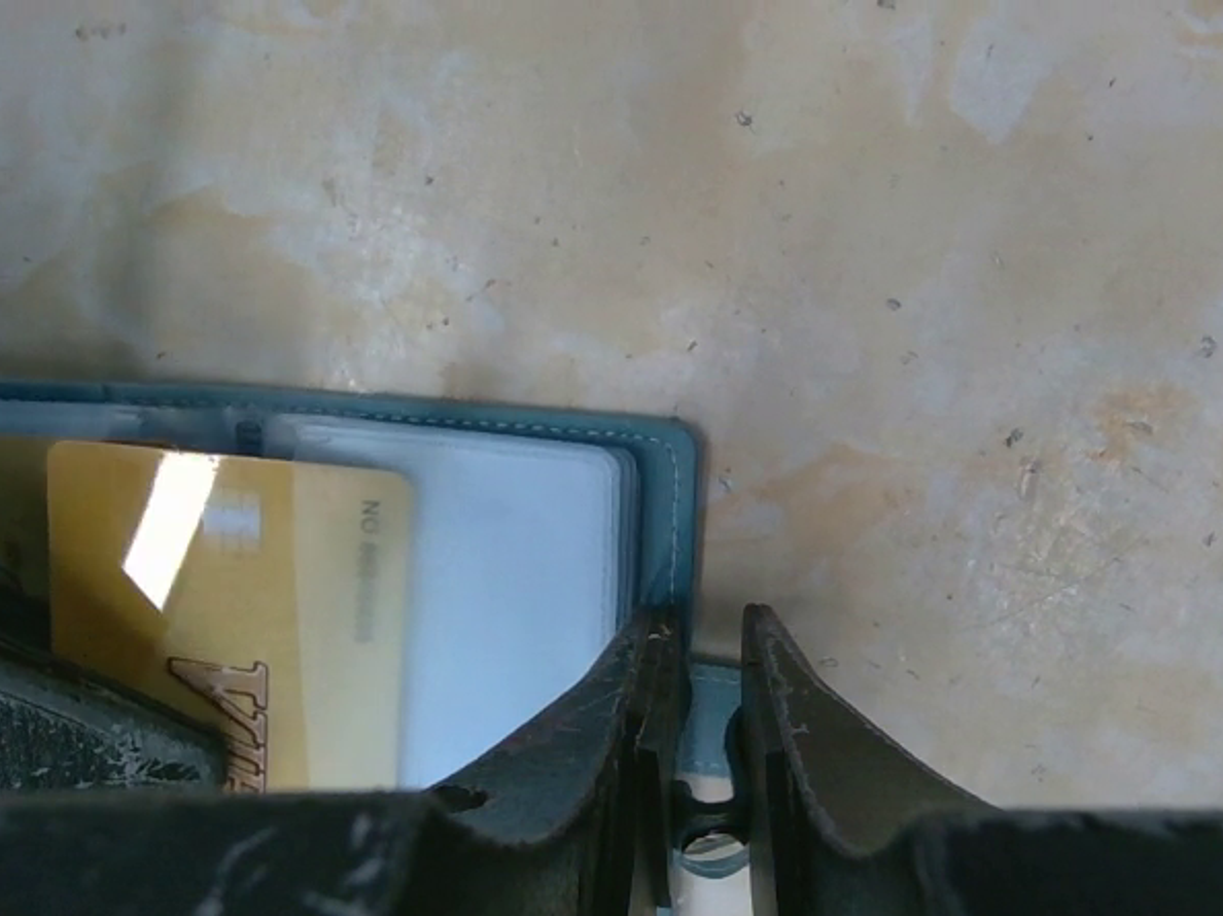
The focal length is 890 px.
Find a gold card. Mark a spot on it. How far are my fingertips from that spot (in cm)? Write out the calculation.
Where the fingertips would meet: pixel (707, 623), depth ≈ 14.9 cm
Gold card: pixel (231, 556), depth ≈ 14.4 cm
Forward = object depth − fingertip depth = 14.4 − 14.9 = -0.5 cm
Right of the fingertips ≈ -7.8 cm
Down from the fingertips ≈ -1.1 cm
Straight-line distance = √(forward² + right² + down²) = √((-0.5)² + (-7.8)² + (-1.1)²) = 7.9 cm
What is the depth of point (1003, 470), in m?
0.143
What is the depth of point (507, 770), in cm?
7.9
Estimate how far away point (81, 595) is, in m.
0.145
